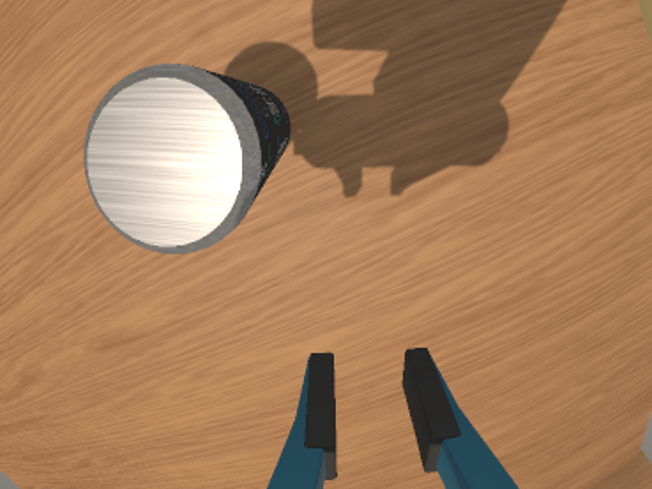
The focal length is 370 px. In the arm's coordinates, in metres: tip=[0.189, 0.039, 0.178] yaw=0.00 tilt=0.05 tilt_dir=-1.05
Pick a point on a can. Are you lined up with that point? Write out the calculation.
Can: pixel (181, 154)
Going straight down, the gripper lands at: (338, 216)
Gap right in the image ≈ -0.046 m
Gap up in the image ≈ 0.060 m
Image right, in the arm's axes = (cos(yaw), sin(yaw)) = (cos(0.00), sin(0.00)) = (1.000, 0.000)
Image up, in the arm's axes = (-sin(yaw), cos(yaw)) = (0.000, 1.000)
Move = gap right × image right + gap up × image up = -0.046 × (1.000, 0.000) + 0.060 × (0.000, 1.000) = (-0.046, 0.060) m
Goal = tip + move = (0.189, 0.039) + (-0.046, 0.060) = (0.143, 0.099) m
Distance to move = √((-0.046)² + 0.060²) = 0.076 m
Lined up (within 0.02 m)? 0.076 ≥ 0.02, so no
